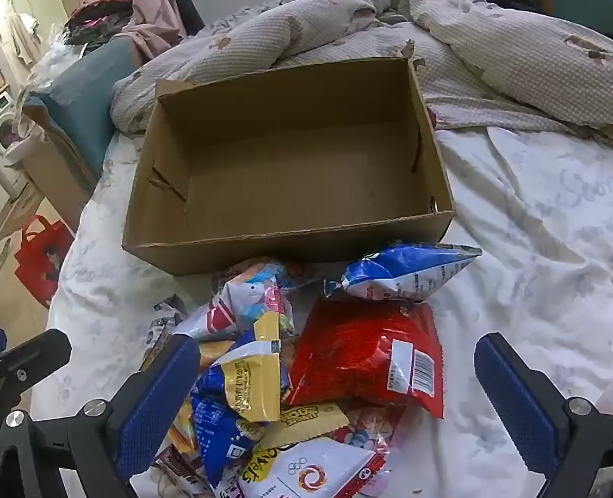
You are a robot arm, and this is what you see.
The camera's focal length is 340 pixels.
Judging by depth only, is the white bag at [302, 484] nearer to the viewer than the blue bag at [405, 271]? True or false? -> true
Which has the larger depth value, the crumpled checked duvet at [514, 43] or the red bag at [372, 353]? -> The farther one is the crumpled checked duvet.
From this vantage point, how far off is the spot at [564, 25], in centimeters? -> Maybe 30.2 cm.
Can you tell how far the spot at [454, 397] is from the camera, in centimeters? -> Looks like 21.5 cm.
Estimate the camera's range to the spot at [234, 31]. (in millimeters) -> 505 mm from the camera.
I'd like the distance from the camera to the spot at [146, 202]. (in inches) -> Roughly 12.1 in from the viewpoint.
